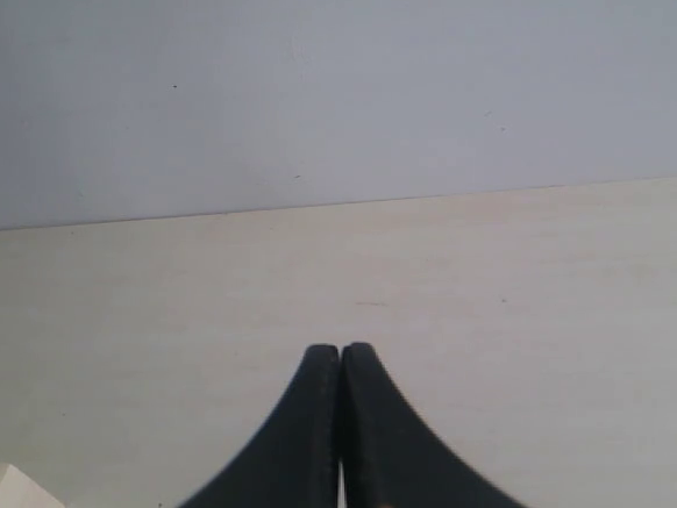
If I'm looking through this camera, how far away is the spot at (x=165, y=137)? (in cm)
approximately 58.6 cm

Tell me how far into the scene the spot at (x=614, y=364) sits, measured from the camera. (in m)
approximately 0.463 m

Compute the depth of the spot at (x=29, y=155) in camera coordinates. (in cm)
approximately 61.6 cm

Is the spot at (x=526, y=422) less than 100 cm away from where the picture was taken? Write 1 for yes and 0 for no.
1

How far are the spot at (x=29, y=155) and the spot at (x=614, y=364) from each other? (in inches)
approximately 23.7 in

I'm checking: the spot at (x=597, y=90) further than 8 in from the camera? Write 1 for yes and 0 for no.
1

